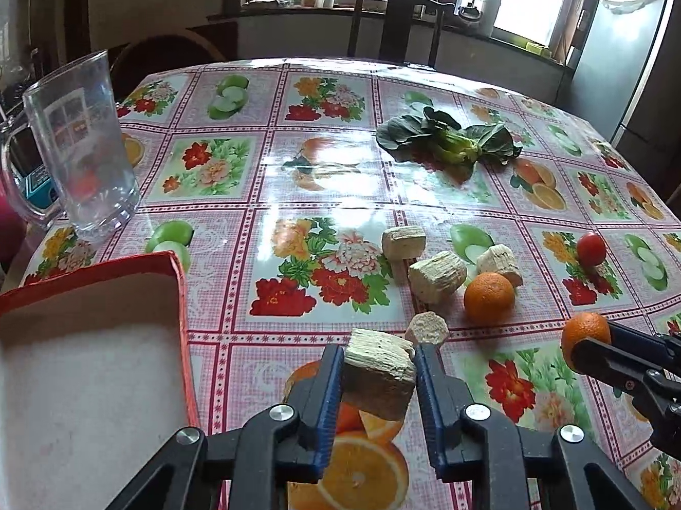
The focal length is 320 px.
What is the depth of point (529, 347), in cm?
19.8
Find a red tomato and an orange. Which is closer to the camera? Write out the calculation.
Red tomato: pixel (592, 250), depth ≈ 25.5 cm
Orange: pixel (489, 298), depth ≈ 19.0 cm
Comparison: 19.0 < 25.5
Answer: orange
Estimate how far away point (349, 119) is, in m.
0.341
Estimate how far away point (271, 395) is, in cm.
15.4
